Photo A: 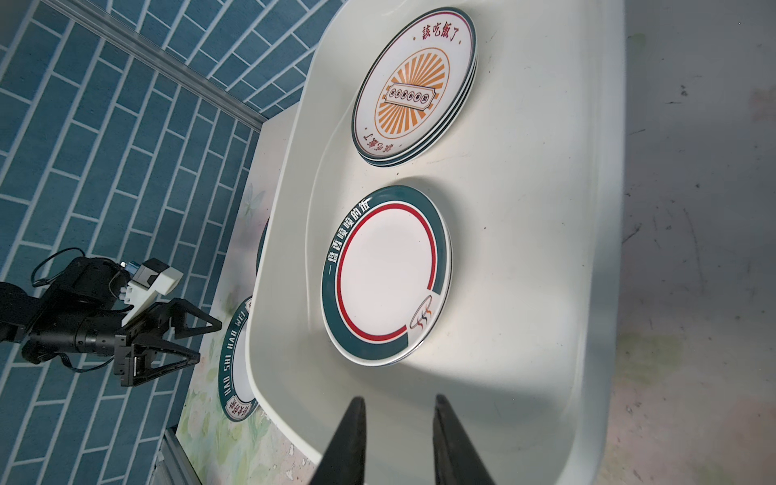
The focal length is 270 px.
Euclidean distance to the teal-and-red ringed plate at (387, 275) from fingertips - 0.201 metres
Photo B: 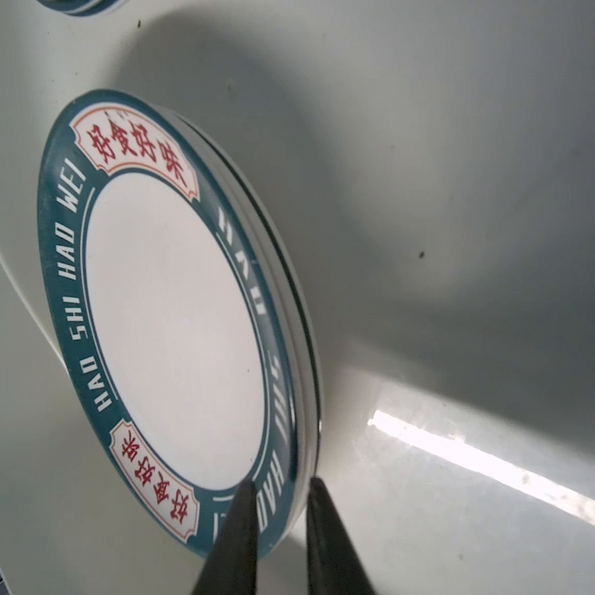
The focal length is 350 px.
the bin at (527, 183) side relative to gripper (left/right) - right
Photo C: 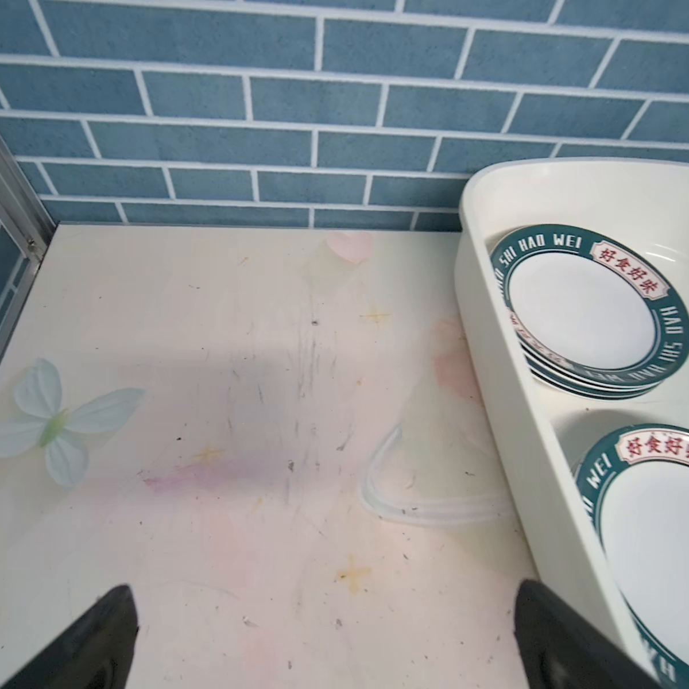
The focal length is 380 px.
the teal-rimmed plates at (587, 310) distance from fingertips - 0.390 metres
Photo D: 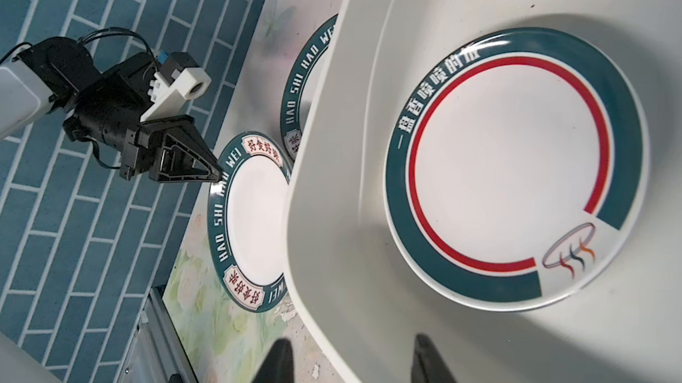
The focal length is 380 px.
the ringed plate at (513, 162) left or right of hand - right
